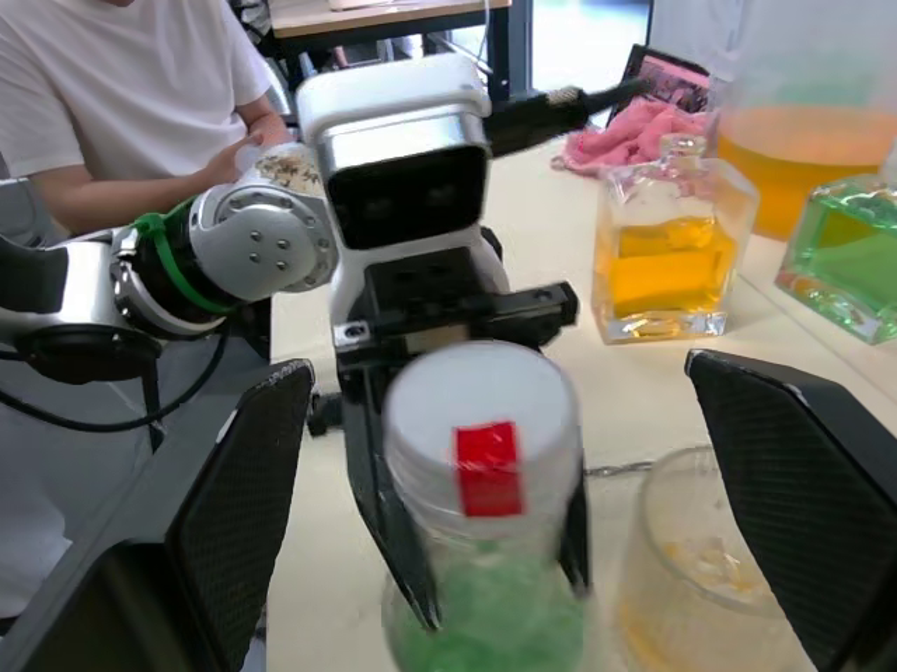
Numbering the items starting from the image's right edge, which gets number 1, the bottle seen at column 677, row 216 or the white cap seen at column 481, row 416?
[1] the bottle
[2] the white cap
[1]
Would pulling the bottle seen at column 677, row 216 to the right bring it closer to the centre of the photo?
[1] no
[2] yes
[1]
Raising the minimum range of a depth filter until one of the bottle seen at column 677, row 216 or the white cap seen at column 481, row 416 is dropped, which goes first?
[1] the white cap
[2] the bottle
[1]
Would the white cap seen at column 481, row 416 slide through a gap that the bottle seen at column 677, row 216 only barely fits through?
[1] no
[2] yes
[2]
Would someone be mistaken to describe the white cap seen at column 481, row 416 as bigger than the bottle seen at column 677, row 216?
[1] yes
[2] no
[1]
